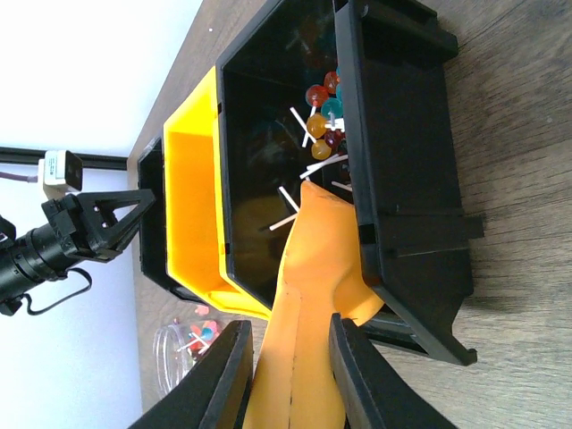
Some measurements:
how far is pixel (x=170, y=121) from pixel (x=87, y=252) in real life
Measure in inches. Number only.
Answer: 7.3
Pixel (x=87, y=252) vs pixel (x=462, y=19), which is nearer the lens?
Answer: pixel (x=462, y=19)
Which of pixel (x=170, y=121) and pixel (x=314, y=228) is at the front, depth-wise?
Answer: pixel (x=314, y=228)
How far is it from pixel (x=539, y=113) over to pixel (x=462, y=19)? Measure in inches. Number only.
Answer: 2.5
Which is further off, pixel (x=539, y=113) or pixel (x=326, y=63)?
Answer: pixel (x=326, y=63)
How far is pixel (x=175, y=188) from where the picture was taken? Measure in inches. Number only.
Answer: 11.9
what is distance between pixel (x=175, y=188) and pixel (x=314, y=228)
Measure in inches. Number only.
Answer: 7.9
